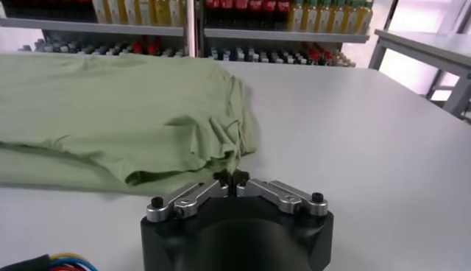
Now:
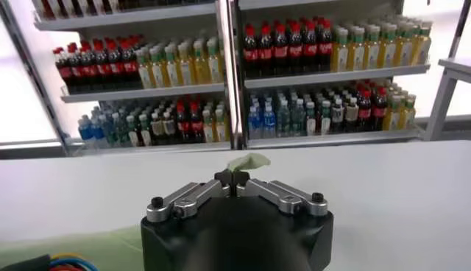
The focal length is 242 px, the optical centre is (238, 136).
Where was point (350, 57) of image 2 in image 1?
[304, 19]
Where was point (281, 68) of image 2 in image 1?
[240, 20]
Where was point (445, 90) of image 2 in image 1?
[377, 56]
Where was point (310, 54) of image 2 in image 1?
[268, 10]
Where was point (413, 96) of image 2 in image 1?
[354, 64]
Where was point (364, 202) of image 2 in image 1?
[279, 92]
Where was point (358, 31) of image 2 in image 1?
out of view
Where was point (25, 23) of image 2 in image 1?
out of view
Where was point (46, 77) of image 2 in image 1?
out of view
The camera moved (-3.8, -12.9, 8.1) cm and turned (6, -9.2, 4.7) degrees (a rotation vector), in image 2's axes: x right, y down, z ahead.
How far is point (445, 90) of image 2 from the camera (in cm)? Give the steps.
In image 1: (377, 56)
Lens distortion: small
Without the rotation = (377, 56) rotated by (-6, 9.2, -4.7) degrees = (422, 63)
Parallax in y = 63 − 90 = -27 px
Pixels from centre = 63 − 136 = -73 px
Depth = (focal length × move down − pixels from centre × move ahead) ÷ parallax = (242 × (-12.9) − (-73) × 8.1) ÷ (-27) = (-3121.8 − (-591.3)) ÷ (-27) = -2530.5 ÷ (-27) = 93.7 cm
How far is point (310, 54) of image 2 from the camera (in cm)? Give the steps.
In image 1: (268, 10)
Lens distortion: small
Without the rotation = (268, 10) rotated by (-6, 9.2, -4.7) degrees = (297, 34)
Parallax in y = 34 − 54 = -20 px
Pixels from centre = 34 − 136 = -102 px
Depth = (focal length × move down − pixels from centre × move ahead) ÷ parallax = (242 × (-12.9) − (-102) × 8.1) ÷ (-20) = (-3121.8 − (-826.2)) ÷ (-20) = -2295.6 ÷ (-20) = 114.8 cm
